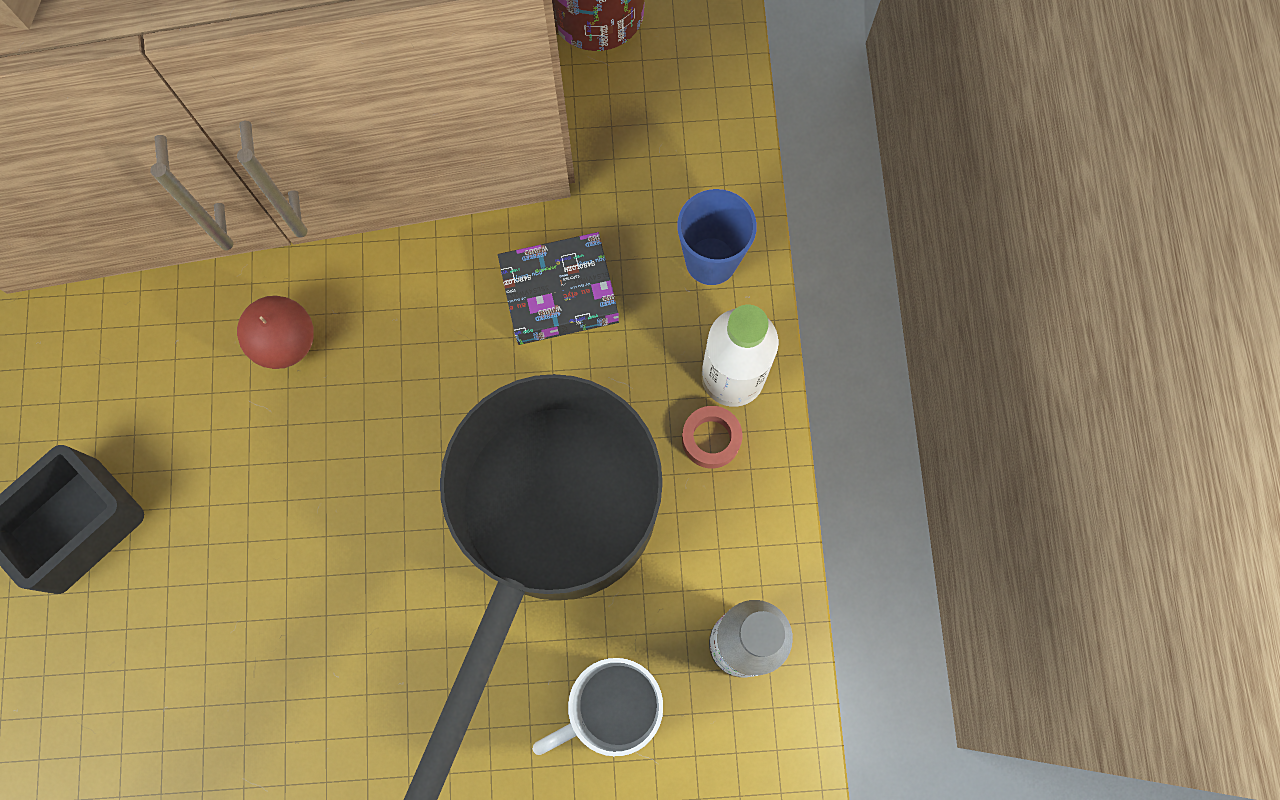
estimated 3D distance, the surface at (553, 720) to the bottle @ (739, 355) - 330mm
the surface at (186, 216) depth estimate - 936mm
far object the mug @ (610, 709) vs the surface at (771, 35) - The surface at (771, 35)
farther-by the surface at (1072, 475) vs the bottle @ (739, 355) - 273mm
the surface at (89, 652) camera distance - 940mm
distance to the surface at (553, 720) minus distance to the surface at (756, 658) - 130mm
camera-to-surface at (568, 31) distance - 1050mm
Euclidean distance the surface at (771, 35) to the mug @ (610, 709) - 1334mm
